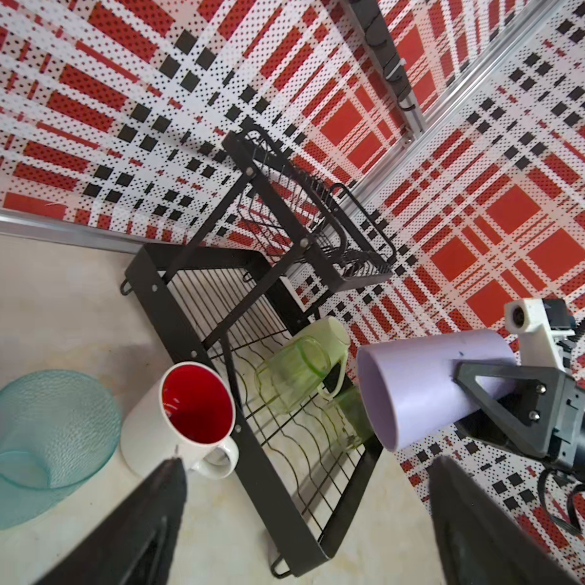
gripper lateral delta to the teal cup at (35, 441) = 0.220 m to the left.
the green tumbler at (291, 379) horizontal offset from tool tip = 0.020 m to the left.
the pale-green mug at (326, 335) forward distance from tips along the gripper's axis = 0.383 m.
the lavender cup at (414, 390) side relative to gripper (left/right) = Right.
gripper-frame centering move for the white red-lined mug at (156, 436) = 0.134 m to the left; 0.154 m down.
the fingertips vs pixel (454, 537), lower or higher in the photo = Higher.
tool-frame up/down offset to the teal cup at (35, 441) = 0.135 m down.
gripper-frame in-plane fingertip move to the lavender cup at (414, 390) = 0.088 m to the right; 0.100 m down.
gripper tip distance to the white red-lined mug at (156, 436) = 0.250 m.
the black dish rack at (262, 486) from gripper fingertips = 0.302 m.
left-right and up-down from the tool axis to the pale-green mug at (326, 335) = 0.035 m to the right; 0.216 m down.
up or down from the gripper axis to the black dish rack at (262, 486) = Down.
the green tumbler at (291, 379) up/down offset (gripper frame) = 0.227 m down.
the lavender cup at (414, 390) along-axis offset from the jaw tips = 0.140 m.
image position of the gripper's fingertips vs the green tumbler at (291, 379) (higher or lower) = Lower.
